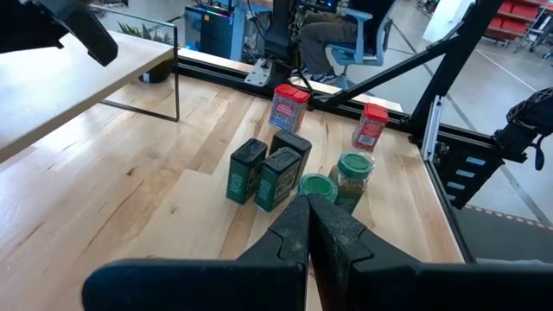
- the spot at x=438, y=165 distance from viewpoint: 72.5cm
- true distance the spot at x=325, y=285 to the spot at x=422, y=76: 412.8cm
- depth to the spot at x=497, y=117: 302.1cm
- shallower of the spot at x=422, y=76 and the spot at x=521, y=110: the spot at x=521, y=110
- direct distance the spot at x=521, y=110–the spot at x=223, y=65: 76.9cm
